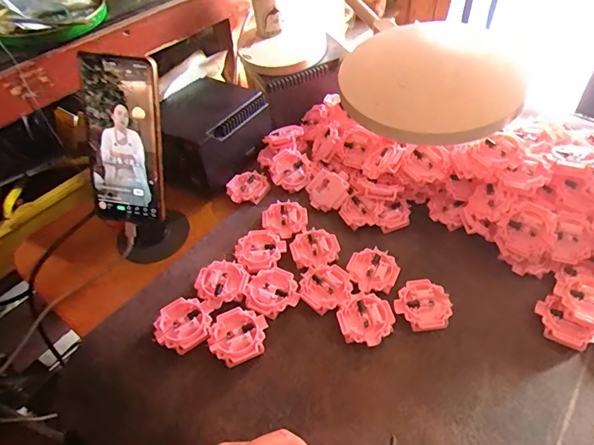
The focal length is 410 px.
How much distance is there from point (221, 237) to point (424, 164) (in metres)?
0.252

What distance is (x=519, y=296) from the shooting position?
0.410 metres

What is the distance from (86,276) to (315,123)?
342mm

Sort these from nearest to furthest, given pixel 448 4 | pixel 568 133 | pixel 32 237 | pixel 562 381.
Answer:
pixel 562 381, pixel 568 133, pixel 32 237, pixel 448 4

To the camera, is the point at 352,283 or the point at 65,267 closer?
the point at 352,283

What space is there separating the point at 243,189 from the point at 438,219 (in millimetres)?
245

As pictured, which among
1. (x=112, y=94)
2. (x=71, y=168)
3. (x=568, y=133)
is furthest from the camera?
(x=71, y=168)

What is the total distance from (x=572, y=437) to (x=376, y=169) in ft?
1.024

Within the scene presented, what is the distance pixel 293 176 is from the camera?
0.523m

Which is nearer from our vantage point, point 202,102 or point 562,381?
point 562,381

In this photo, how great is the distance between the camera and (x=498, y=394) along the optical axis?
349 mm

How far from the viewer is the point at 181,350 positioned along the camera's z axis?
1.277 feet

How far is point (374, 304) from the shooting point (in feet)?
1.314

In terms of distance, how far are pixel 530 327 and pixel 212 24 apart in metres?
0.561

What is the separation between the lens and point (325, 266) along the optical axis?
17.14 inches

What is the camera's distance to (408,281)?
41.7 cm

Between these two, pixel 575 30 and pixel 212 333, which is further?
pixel 575 30

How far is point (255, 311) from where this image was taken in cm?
40.6

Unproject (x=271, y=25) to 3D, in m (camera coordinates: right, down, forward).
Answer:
(-0.036, -0.286, 0.598)

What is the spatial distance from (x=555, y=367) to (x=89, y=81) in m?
0.511

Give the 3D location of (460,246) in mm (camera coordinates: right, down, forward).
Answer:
(186, 27, 454)

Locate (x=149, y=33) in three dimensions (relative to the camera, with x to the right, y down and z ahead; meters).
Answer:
(-0.182, -0.235, 0.523)

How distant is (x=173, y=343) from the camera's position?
0.389 meters
